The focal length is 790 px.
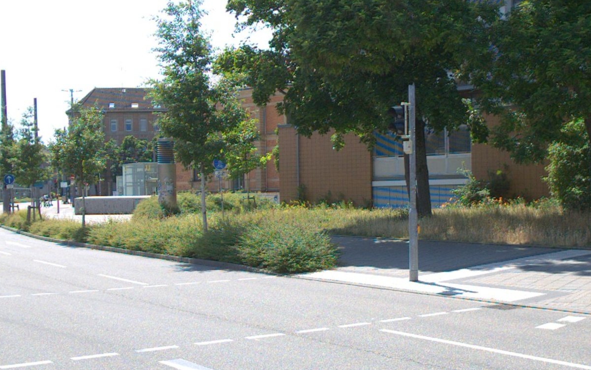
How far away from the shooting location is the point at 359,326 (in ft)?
32.6

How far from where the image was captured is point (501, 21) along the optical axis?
21742mm

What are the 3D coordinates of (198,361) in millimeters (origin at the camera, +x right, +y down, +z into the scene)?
(-953, 1656, 7780)

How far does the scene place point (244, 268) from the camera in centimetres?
1835

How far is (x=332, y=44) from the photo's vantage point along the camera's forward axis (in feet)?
67.3

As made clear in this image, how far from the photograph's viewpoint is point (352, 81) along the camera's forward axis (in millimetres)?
24217

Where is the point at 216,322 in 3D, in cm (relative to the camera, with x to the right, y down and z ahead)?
(-105, 174, 1055)

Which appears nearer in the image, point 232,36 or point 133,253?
point 133,253

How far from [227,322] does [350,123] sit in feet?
56.9

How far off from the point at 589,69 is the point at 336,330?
12.0 meters

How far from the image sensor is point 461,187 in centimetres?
3752

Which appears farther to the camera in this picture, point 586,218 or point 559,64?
point 586,218

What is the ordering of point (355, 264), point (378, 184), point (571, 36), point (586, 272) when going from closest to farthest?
point (586, 272) < point (355, 264) < point (571, 36) < point (378, 184)

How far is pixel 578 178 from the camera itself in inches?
1235

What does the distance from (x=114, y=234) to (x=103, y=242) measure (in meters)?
0.77

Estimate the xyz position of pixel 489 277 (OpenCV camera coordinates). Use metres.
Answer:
(3.62, 1.65, 14.73)

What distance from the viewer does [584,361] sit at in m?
7.66

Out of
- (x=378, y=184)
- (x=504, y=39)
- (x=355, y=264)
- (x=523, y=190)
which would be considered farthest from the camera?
(x=378, y=184)

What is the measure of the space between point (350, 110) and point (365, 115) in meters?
0.67

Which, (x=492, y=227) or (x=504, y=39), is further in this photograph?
(x=492, y=227)

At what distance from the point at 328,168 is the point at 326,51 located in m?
22.9

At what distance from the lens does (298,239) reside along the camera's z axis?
17659 millimetres

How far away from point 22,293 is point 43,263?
7.41 metres
